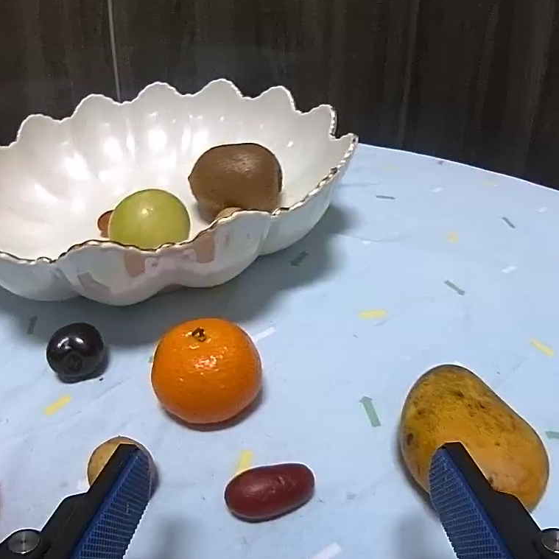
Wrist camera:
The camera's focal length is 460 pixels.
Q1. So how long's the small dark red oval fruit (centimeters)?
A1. 3.3 cm.

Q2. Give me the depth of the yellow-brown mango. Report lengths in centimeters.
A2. 14.5 cm.

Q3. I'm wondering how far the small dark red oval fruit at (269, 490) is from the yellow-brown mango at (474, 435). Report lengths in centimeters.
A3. 7.4 cm.

